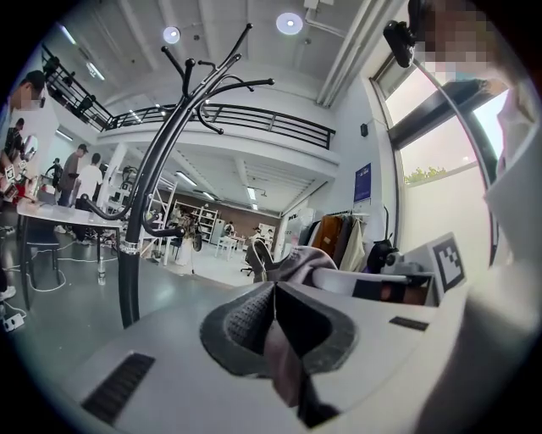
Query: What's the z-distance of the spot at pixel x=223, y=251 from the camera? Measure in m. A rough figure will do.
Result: 4.99 m.
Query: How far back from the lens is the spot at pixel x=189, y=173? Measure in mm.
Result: 3890 mm.
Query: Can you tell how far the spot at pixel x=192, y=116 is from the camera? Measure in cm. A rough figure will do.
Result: 233 cm.
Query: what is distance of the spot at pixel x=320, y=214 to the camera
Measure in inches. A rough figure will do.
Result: 92 in.
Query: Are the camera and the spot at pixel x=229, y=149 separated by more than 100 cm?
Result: Yep.
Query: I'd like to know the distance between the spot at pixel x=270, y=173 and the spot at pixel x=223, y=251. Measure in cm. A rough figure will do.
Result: 365 cm.
